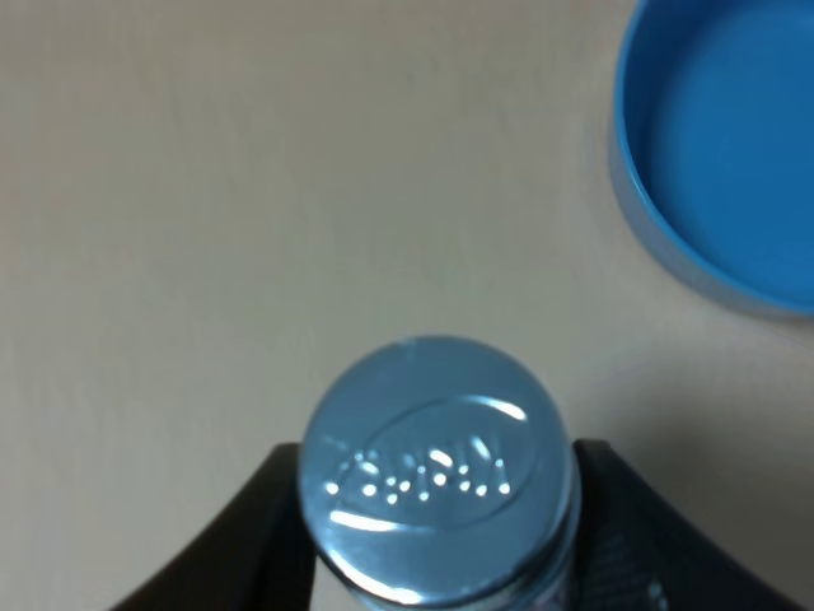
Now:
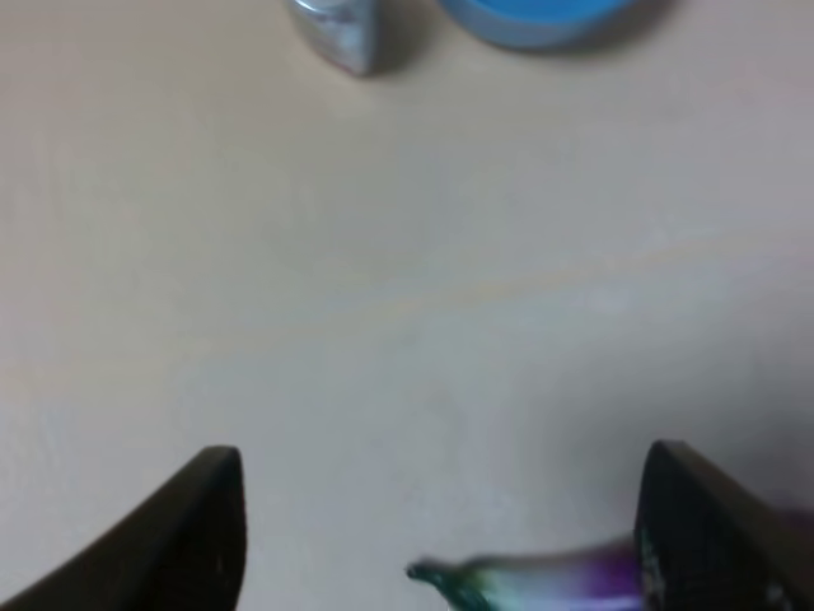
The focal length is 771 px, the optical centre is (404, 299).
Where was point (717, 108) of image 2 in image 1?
out of view
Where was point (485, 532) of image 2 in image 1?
out of view
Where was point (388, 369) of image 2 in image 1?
out of view
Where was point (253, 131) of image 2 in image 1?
[352, 349]
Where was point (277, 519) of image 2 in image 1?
out of view
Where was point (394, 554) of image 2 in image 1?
out of view
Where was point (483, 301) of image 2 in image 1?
out of view
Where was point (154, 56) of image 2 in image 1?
[219, 242]
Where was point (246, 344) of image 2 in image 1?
out of view
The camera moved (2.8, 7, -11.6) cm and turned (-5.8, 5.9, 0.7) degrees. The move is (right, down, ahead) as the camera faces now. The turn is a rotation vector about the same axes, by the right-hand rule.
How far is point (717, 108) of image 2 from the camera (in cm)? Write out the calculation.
Match in image 1: out of view, so can't triangulate
Depth: about 37.0 cm
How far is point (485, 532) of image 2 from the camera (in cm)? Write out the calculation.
Match in image 1: out of view, so can't triangulate
Depth: about 35.0 cm
